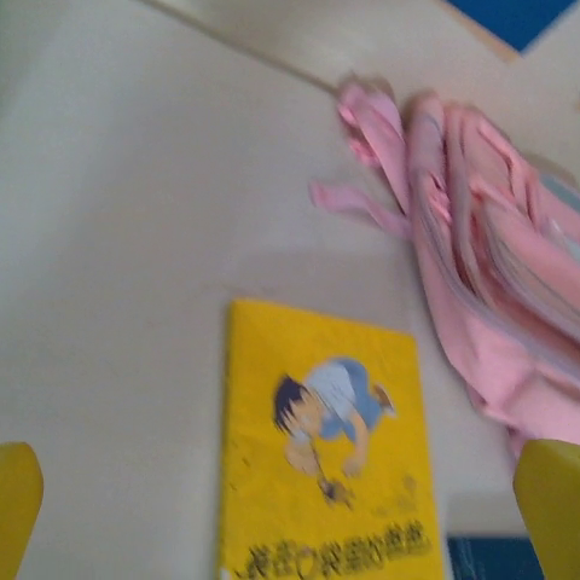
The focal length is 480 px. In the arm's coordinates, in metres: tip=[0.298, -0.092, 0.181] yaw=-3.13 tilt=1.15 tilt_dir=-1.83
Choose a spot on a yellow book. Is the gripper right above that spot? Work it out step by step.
Yellow book: pixel (329, 480)
Spot straight below the gripper: (84, 558)
Offset right in the image ≈ 0.127 m
Offset up in the image ≈ 0.046 m
Image right, in the arm's axes = (cos(yaw), sin(yaw)) = (cos(-3.13), sin(-3.13)) = (-1.000, -0.012)
Image up, in the arm's axes = (-sin(yaw), cos(yaw)) = (0.012, -1.000)
Move = offset right * image right + offset up * image up = 0.127 * (-1.000, -0.012) + 0.046 * (0.012, -1.000) = (-0.126, -0.048) m
Goal = tip + move = (0.298, -0.092) + (-0.126, -0.048) = (0.172, -0.140) m
Length of the move = sqrt((-0.126)^2 + (-0.048)^2) = 0.135 m
Lined up (within 0.02 m)? 0.135 >= 0.02, so no
